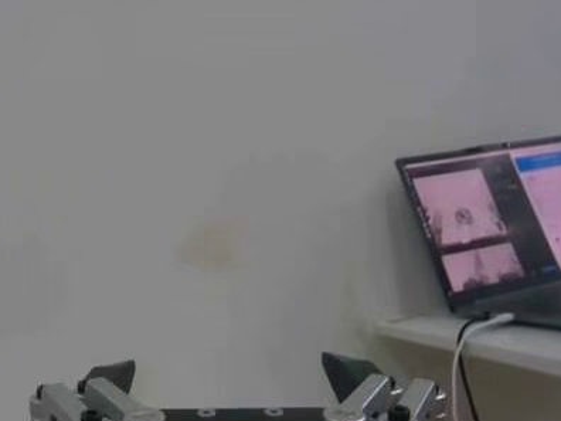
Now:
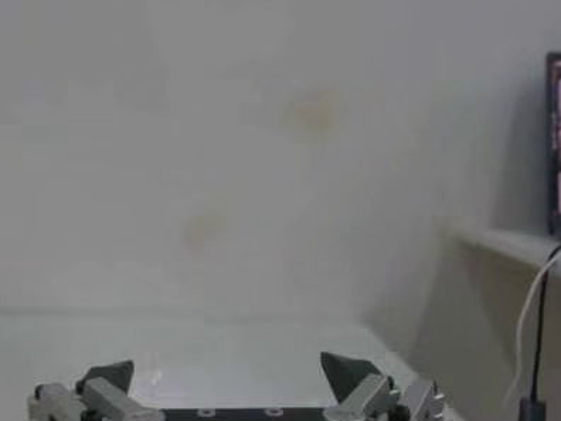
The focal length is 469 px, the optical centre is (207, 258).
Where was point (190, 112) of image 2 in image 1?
[91, 275]
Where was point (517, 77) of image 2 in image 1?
[379, 182]
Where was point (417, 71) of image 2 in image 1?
[293, 195]
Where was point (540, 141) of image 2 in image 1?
[417, 230]
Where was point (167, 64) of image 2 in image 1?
[59, 235]
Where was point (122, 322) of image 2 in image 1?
out of view
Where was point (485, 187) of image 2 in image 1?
[385, 281]
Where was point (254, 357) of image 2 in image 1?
out of view
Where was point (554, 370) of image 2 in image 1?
out of view
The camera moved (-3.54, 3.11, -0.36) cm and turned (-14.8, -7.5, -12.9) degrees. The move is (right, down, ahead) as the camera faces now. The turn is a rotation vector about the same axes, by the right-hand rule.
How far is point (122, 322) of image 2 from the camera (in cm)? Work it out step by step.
Match in image 1: out of view, so can't triangulate
Depth by eye ≈ 69.7 cm
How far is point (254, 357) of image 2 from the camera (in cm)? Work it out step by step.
Match in image 1: out of view, so can't triangulate
Depth by eye ≈ 60.1 cm
